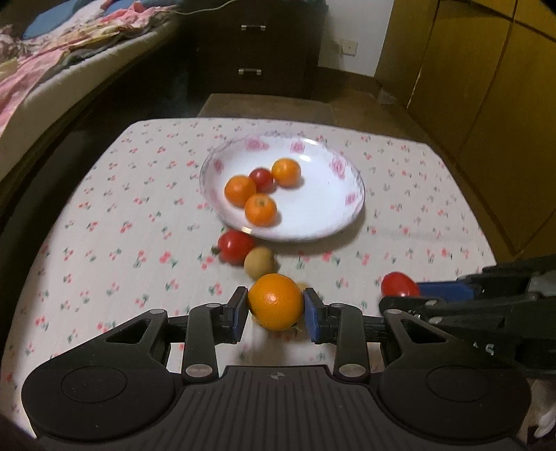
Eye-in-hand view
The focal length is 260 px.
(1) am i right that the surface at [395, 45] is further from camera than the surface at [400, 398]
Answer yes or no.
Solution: yes
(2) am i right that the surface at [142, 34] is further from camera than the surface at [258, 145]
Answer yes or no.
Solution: yes
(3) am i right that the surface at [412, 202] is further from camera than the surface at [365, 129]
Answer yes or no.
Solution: no
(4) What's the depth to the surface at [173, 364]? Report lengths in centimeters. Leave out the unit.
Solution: 17.8
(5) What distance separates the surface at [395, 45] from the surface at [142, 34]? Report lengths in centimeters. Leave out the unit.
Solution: 119.0
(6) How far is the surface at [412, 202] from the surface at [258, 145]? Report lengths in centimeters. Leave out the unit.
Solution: 23.0
